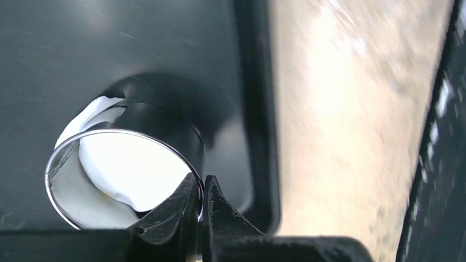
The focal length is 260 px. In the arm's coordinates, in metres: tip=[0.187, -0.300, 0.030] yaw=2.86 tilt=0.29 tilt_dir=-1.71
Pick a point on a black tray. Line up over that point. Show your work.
Black tray: pixel (52, 42)
Where the gripper would land: (205, 157)
Error right in the image: about -0.074 m
Error up in the image: about 0.070 m
Image right, in the arm's axes = (cos(yaw), sin(yaw)) = (cos(2.86), sin(2.86)) = (-0.961, 0.278)
Image up, in the arm's axes = (-sin(yaw), cos(yaw)) = (-0.278, -0.961)
Move = error right * image right + error up * image up = -0.074 * (-0.961, 0.278) + 0.070 * (-0.278, -0.961) = (0.052, -0.088) m
Goal = tip + move = (0.187, -0.300) + (0.052, -0.088) = (0.239, -0.388) m
Length of the move = sqrt(0.052^2 + (-0.088)^2) = 0.102 m
Lined up to begin with (within 0.02 m)? 0.102 >= 0.02, so no
